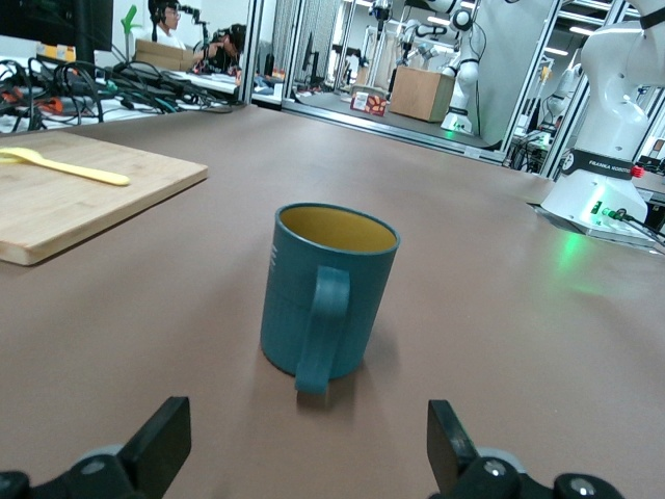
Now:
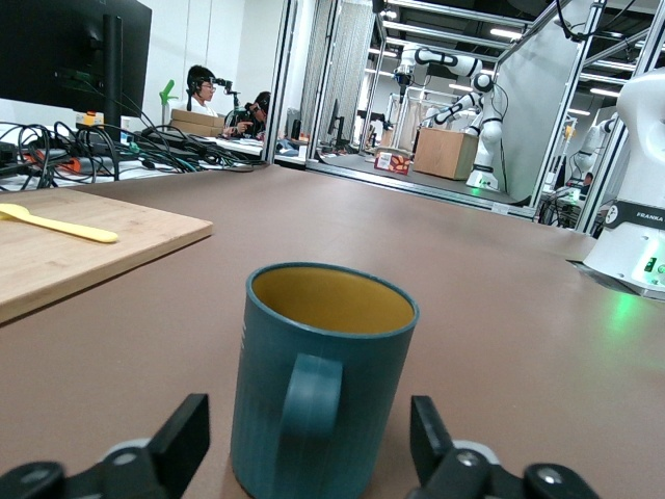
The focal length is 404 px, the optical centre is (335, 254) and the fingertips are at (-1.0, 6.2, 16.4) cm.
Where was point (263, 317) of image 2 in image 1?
[291, 241]
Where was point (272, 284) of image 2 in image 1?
[293, 218]
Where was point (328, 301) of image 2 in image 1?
[334, 232]
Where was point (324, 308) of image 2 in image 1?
[332, 236]
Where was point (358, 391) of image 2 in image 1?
[359, 292]
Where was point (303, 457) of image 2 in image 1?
[325, 332]
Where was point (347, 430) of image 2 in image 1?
[350, 319]
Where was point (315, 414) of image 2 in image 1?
[335, 303]
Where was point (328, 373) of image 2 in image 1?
[341, 278]
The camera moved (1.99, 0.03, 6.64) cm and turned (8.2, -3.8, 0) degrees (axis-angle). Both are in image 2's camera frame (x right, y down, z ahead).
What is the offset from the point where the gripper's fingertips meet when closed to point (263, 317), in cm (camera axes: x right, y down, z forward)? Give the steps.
Match in image 1: (291, 241)
Lens distortion: small
Corrected for the turn = (291, 241) rotated by (-8.2, 3.8, 0) degrees = (318, 299)
Disparity in x = 318 - 263 = 55 px
Pixels from centre = 318 - 335 = -17 px
Depth = (focal length × move right - pixels from centre × move ahead) / disparity = (404 × 1.99 - (-17) × 6.64) / 55 = (803.96 - (-112.88)) / 55 = 916.84 / 55 = 16.7 cm
Right of the camera = (x - centre x) × depth / focal length = (263 - 335) × 16.7 / 404 = -3.0 cm
Down from the camera = (y - centre y) × depth / focal length = (317 - 254) × 16.7 / 404 = 2.6 cm
From the fingertips = (right, down, depth) - fingertips = (-3.0, 2.6, 16.7) - (-1.0, 6.2, 16.4) = (-2.0, -3.6, 0.3) cm
Between the fingers? no
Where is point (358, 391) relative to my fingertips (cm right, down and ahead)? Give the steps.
Match in image 1: (359, 292)
Lens distortion: small
Corrected for the turn = (359, 292) rotated by (-8.2, 3.8, 0) degrees = (387, 352)
Disparity in y = 352 - 391 = -39 px
Pixels from centre = 352 - 254 = 98 px
Depth = (focal length × move down - pixels from centre × move ahead) / disparity = (404 × 0.03 - 98 × 6.64) / (-39) = (12.12 - 650.72) / (-39) = -638.6 / (-39) = 16.4 cm
Right of the camera = (x - centre x) × depth / focal length = (358 - 335) × 16.4 / 404 = 0.9 cm
Down from the camera = (y - centre y) × depth / focal length = (391 - 254) × 16.4 / 404 = 5.6 cm
From the fingertips = (right, down, depth) - fingertips = (0.9, 5.6, 16.4) - (-1.0, 6.2, 16.4) = (1.9, -0.6, 0.0) cm
Between the fingers? yes
